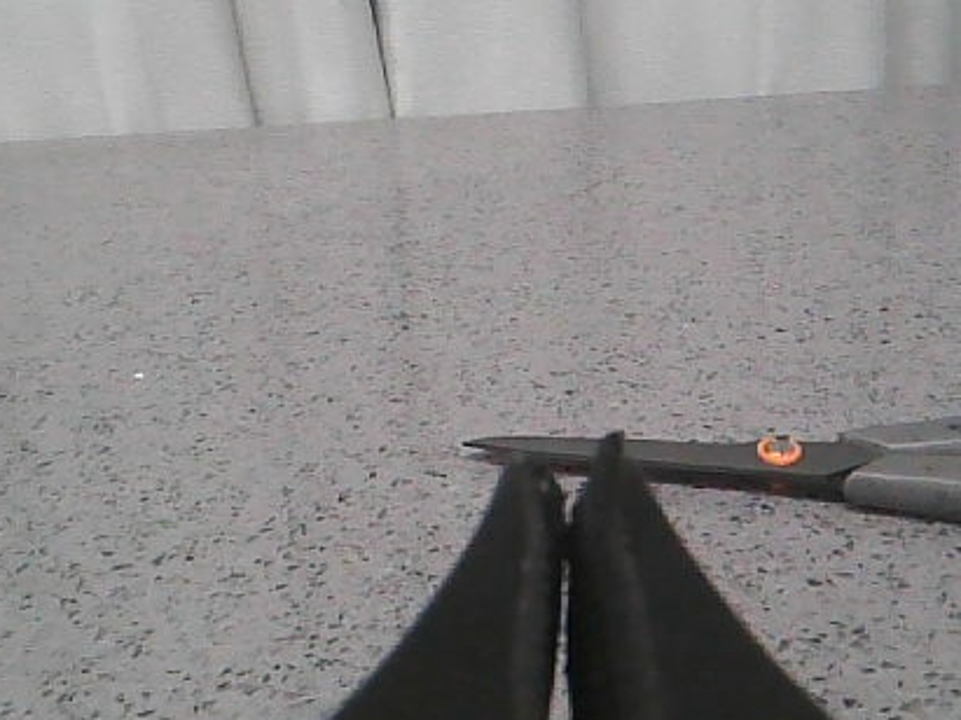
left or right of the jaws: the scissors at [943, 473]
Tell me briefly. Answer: Confirmed: right.
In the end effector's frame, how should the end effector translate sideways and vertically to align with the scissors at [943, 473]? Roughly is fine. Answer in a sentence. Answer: The gripper should go 9 centimeters to the right and 8 centimeters down.
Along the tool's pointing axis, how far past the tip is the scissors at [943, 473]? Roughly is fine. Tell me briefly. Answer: 13 centimeters more.
